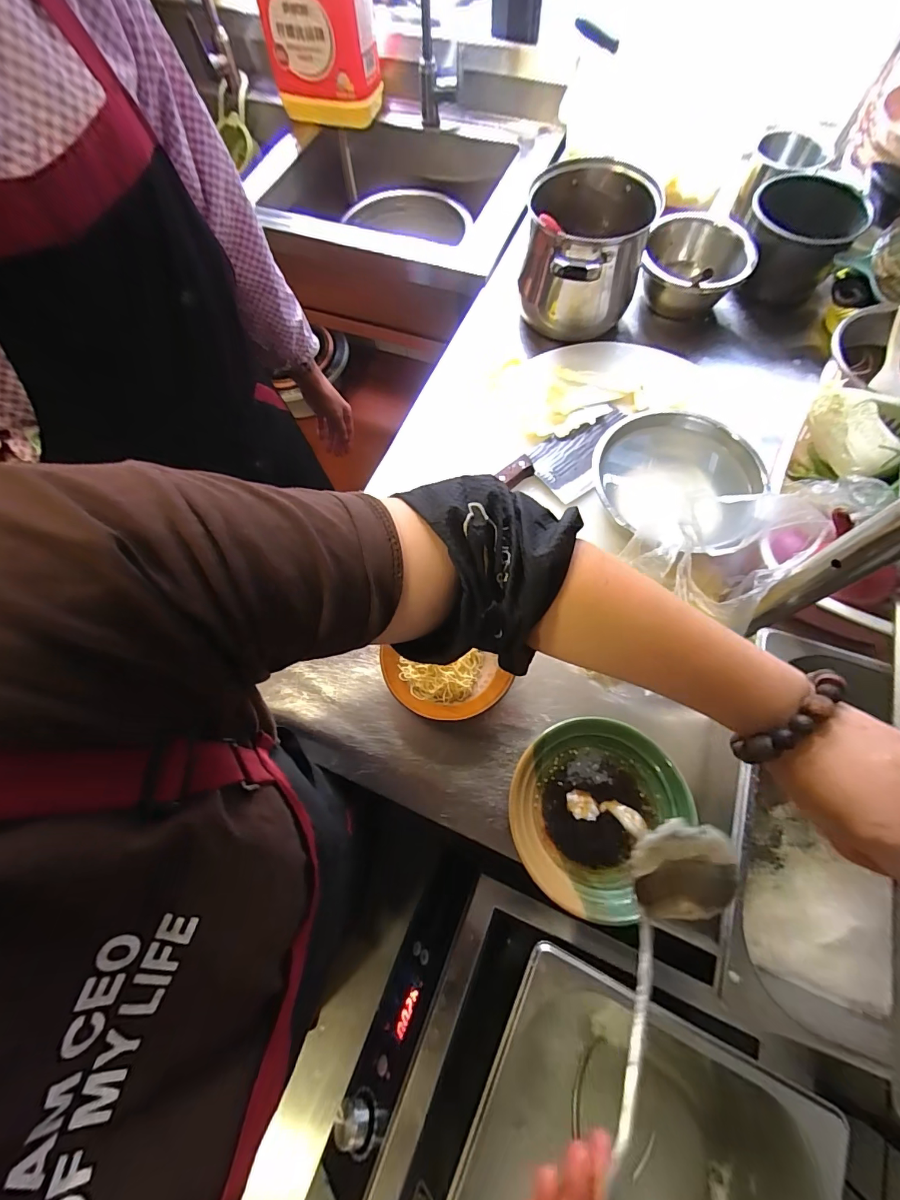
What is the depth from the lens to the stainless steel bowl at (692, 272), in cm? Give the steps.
Edges: (641, 262), (757, 262)
Physical span parallel to the image plane: about 20.2 cm
Span in pixels = 757 - 641 = 116 px
Focal length: about 440 px
Distance from the camera = focal length * physical span / span in pixels = 440 * 20.2 / 116 = 76.6 cm
